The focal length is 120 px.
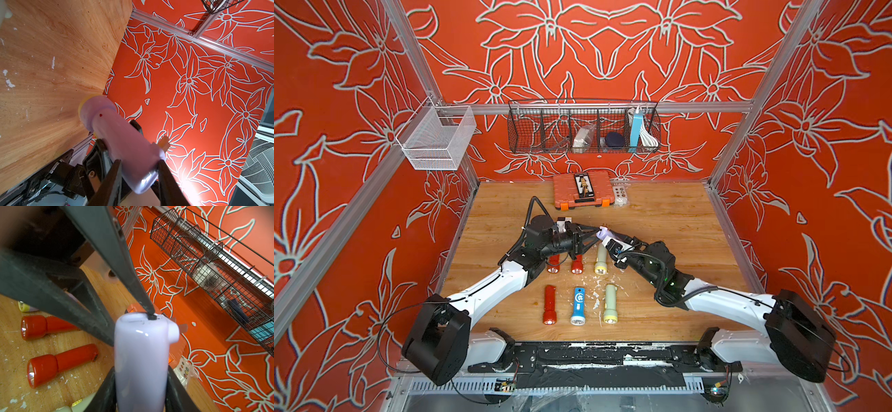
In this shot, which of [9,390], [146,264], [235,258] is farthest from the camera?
[146,264]

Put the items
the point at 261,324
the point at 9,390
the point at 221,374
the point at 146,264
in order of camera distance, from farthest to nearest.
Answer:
the point at 146,264, the point at 221,374, the point at 261,324, the point at 9,390

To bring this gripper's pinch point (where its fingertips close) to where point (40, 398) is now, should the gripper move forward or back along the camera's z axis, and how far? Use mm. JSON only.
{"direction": "forward", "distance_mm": 111}

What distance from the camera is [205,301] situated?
505 mm

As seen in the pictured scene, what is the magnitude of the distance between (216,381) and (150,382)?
0.591 metres

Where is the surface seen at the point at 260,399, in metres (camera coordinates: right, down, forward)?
(0.453, 0.308, 0.412)

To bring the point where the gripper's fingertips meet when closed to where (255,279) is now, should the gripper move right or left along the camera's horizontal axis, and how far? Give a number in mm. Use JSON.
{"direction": "right", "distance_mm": 398}

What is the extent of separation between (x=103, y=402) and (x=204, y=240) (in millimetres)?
594

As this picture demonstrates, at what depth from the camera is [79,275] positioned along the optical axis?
9.8cm

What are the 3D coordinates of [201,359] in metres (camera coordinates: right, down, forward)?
(0.297, 0.216, 0.521)

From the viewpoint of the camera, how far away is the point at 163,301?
620 millimetres

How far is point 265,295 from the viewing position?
1.209ft

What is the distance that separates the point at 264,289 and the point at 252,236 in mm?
179

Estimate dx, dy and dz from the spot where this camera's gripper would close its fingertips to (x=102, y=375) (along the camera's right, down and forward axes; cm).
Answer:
(-8.8, 10.3, 19.2)

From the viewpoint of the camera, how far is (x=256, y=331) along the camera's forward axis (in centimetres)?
29.3

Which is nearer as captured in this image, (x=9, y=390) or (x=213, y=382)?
(x=9, y=390)

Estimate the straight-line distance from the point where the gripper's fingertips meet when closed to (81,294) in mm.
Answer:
79

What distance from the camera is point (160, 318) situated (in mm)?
82

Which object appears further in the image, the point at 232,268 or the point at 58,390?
the point at 232,268

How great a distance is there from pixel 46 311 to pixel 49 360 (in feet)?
0.636

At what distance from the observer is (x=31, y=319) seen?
0.237 metres

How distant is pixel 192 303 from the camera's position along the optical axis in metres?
0.536

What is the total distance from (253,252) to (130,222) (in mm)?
613

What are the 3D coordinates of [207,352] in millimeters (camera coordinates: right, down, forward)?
(317, 180, 505)

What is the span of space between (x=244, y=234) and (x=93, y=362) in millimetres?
627

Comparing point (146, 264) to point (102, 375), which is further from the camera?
point (146, 264)

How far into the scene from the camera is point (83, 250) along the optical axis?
94 millimetres
